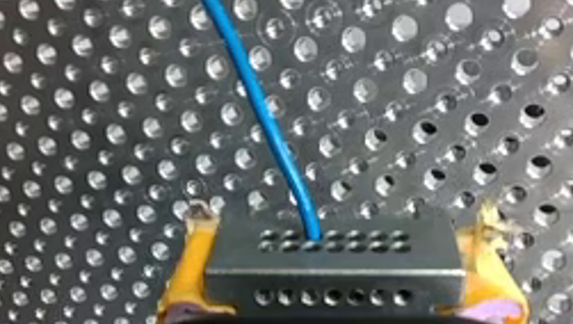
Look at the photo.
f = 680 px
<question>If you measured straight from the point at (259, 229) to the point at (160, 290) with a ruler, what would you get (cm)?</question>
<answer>23.1 cm</answer>
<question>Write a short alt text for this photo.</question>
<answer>Blue cable-like strand above perforated metal</answer>
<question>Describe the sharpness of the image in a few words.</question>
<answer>Somewhat soft and low-resolution</answer>
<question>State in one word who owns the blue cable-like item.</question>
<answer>Unknown</answer>
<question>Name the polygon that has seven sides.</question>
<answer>A heptagon</answer>
